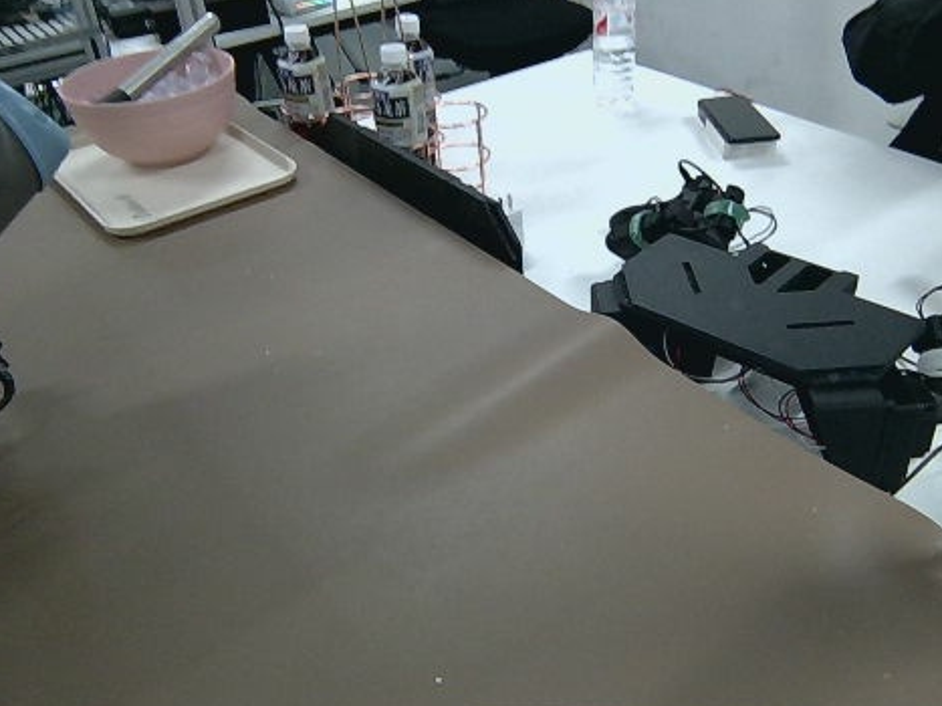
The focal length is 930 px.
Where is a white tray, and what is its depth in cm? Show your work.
Position in the image: (132, 200)
Opposite edges: (71, 194), (295, 166)
Span in the image = √((295 - 71)² + (194 - 166)²) = 226 px
Actual span ≈ 25.2 cm
Distance = focal length × actual span / span in the image = 930 × 25.2 / 226 = 103.7 cm
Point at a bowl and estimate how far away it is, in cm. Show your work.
Position in the image: (154, 132)
Opposite edges: (70, 114), (235, 103)
Span in the image = √((235 - 70)² + (114 - 103)²) = 165 px
Actual span ≈ 17.9 cm
Distance = focal length × actual span / span in the image = 930 × 17.9 / 165 = 100.9 cm
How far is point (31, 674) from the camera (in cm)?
52.5
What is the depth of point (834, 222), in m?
1.110
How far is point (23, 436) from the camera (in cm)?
70.2
